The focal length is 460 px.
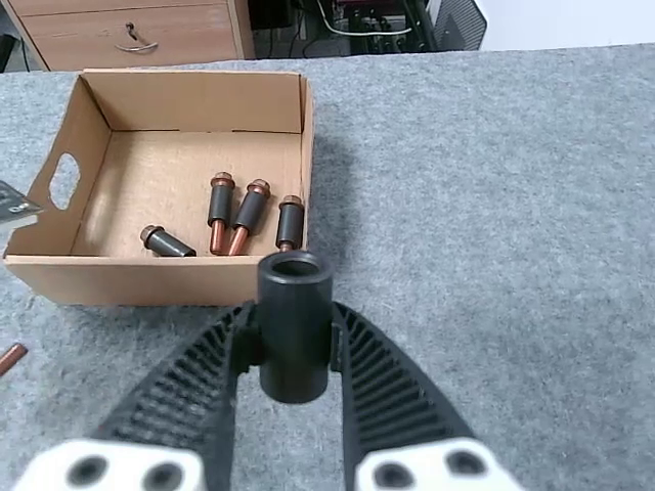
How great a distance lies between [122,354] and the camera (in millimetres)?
330

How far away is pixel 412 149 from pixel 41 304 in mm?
324

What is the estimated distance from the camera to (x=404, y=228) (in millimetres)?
371

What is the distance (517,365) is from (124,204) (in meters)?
0.331

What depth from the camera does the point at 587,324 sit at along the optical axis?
1.061ft

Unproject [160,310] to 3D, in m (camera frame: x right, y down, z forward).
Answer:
(-0.119, 0.052, 0.345)

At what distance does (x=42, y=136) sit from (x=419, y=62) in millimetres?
367

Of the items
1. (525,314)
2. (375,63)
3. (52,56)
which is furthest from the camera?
(52,56)

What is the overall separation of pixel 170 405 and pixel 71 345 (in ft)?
0.952

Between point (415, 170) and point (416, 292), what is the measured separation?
114 millimetres

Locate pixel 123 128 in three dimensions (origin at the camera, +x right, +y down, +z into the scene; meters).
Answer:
(-0.185, -0.104, 0.437)

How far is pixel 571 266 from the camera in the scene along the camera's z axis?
13.61 inches

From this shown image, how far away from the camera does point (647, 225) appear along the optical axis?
0.358m

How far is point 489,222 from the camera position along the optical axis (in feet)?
1.209

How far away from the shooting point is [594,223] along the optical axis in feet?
1.189

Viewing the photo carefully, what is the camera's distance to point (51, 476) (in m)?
0.072

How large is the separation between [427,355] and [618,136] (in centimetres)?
26.3

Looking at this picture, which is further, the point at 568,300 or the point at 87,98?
the point at 87,98

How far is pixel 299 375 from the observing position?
12.8 centimetres

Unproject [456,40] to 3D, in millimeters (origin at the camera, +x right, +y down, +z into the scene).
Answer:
(293, -429, 1006)

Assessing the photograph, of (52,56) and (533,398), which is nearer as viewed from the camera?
(533,398)

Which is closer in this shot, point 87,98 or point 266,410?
point 266,410

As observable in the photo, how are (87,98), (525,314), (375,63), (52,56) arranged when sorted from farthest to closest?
(52,56) → (375,63) → (87,98) → (525,314)
